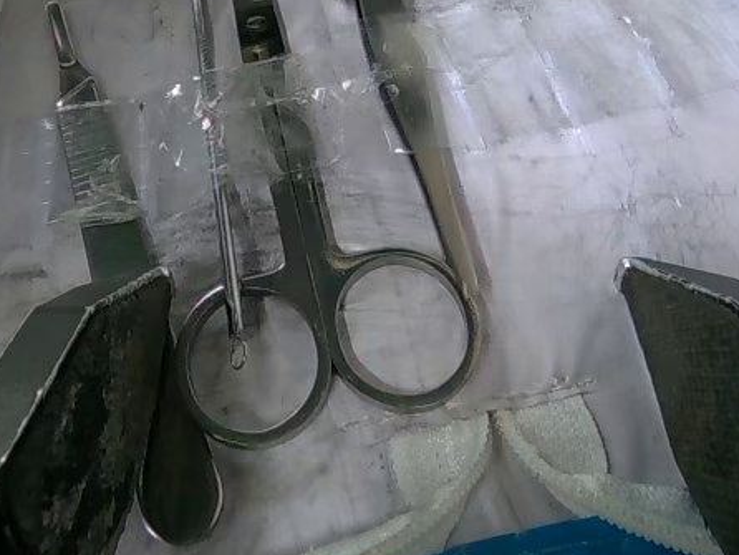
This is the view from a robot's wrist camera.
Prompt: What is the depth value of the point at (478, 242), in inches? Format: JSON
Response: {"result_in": 4.3}

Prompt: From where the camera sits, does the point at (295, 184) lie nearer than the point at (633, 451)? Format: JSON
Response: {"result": false}

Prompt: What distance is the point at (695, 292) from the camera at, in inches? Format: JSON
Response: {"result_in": 3.3}

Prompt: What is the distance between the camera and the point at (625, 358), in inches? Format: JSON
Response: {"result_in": 3.9}

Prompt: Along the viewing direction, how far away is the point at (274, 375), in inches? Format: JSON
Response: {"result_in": 3.9}

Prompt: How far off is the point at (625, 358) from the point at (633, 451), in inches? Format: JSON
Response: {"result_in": 0.5}

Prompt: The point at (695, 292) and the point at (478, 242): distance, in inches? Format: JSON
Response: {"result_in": 1.4}

